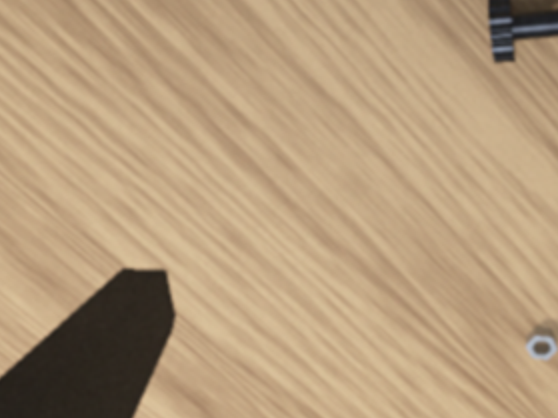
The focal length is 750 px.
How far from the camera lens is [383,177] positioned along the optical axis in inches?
9.42

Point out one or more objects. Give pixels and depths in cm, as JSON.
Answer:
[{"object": "nut", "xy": [545, 349], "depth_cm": 25.2}, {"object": "bolt", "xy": [555, 23], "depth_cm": 18.5}]

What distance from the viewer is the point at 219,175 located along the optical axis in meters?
0.256

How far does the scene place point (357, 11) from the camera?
21.4cm

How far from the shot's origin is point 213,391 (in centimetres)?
30.5

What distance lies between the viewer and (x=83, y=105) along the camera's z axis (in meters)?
0.257
